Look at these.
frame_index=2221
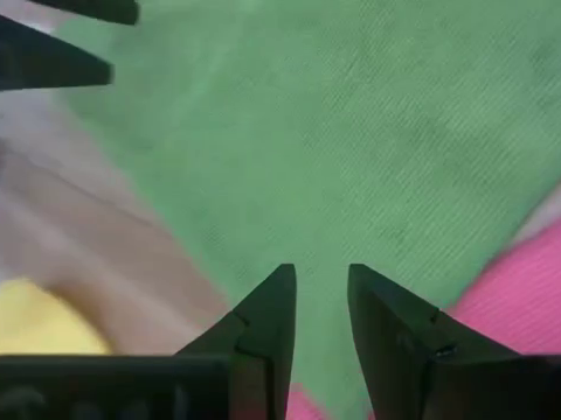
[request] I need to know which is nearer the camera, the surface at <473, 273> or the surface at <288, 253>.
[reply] The nearer to the camera, of the surface at <473, 273> and the surface at <288, 253>, is the surface at <473, 273>.
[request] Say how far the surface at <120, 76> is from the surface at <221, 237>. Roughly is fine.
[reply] The direct distance between the surface at <120, 76> and the surface at <221, 237> works out to 13 cm.
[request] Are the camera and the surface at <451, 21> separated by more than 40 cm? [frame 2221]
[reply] Nope.
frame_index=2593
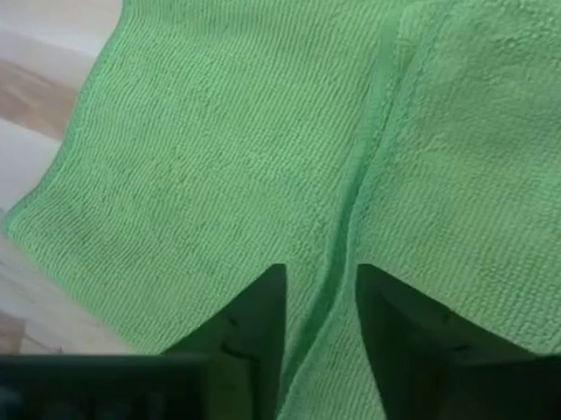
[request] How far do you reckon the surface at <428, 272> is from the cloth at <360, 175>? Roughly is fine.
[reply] The actual distance between the surface at <428, 272> and the cloth at <360, 175> is close to 4 cm.
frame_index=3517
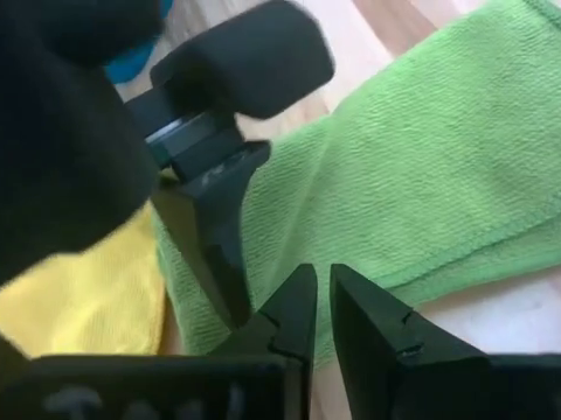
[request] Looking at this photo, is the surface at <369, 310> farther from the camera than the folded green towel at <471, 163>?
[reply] Nope.
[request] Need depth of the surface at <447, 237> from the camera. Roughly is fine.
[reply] In this image, the depth of the surface at <447, 237> is roughly 14 cm.
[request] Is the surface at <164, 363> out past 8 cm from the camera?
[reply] Nope.
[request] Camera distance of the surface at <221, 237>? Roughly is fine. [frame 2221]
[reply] The surface at <221, 237> appears at a camera distance of 18 cm.
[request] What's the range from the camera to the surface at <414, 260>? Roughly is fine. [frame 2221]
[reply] The distance between the camera and the surface at <414, 260> comes out to 14 cm.
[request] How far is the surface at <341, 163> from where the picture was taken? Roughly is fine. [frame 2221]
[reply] From the lens, the surface at <341, 163> is about 16 cm away.
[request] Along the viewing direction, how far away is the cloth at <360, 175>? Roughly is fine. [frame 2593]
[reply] The cloth at <360, 175> has a depth from the camera of 14 cm.
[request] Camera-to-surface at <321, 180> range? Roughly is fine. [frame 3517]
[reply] Measured from the camera, the surface at <321, 180> is 17 cm away.
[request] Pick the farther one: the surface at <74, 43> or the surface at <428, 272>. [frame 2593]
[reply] Between the surface at <74, 43> and the surface at <428, 272>, the one lying at greater depth is the surface at <74, 43>.
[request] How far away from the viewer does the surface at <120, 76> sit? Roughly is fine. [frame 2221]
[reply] The estimated depth of the surface at <120, 76> from the camera is 24 cm.
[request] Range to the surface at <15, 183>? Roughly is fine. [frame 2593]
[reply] Seen from the camera, the surface at <15, 183> lies at a depth of 19 cm.
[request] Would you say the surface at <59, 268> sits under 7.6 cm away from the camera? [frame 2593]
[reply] Nope.
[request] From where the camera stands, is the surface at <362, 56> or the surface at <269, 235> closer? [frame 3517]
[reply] Comparing the surface at <362, 56> and the surface at <269, 235>, the smaller distance from the camera belongs to the surface at <269, 235>.
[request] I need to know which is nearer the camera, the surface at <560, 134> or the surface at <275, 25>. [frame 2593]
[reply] Between the surface at <275, 25> and the surface at <560, 134>, the nearer to the camera turns out to be the surface at <560, 134>.
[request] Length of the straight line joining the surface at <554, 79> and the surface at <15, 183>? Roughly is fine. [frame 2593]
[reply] As the crow flies, the surface at <554, 79> to the surface at <15, 183> is 24 cm.
